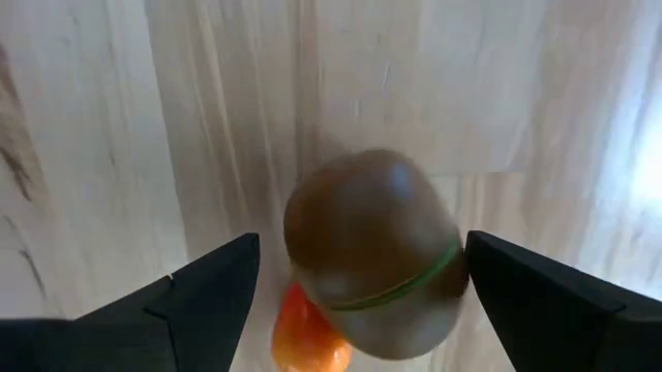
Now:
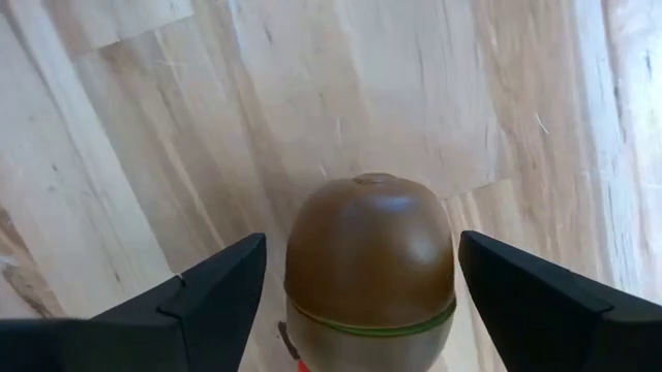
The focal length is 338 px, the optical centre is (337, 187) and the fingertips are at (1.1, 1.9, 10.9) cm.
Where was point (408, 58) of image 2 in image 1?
[473, 27]
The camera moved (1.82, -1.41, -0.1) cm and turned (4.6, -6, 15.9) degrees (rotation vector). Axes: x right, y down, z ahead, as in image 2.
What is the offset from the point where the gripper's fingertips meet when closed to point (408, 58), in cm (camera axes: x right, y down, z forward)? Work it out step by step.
Match in image 1: (473, 27)
Lens distortion: small
With the camera's turn undone = (473, 27) rotated by (-4.6, 6, -15.9) degrees = (463, 18)
Shift in x = 463 − 408 = 55 px
Pixels from centre = 463 − 337 = 126 px
Depth = (focal length × move right − pixels from centre × move ahead) / shift = (338 × 1.82 − 126 × (-0.1)) / 55 = (615.16 − (-12.6)) / 55 = 627.76 / 55 = 11.4 cm
Right of the camera = (x − centre x) × depth / focal length = (408 − 337) × 11.4 / 338 = 2.4 cm
Down from the camera = (y − centre y) × depth / focal length = (58 − 187) × 11.4 / 338 = -4.4 cm
Offset = (right, down, depth) − fingertips = (2.4, -4.4, 11.4) − (1.1, 1.9, 10.9) = (1.3, -6.3, 0.5) cm
Is that point where the fingertips would close? no
